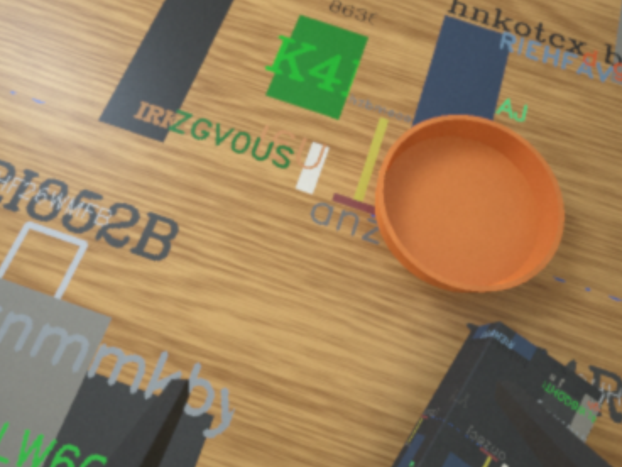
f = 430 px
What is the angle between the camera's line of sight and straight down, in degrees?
20
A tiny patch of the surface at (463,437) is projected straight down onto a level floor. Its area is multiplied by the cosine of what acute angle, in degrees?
0
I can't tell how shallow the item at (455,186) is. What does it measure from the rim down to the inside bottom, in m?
0.014
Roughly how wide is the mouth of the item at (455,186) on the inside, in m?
0.095
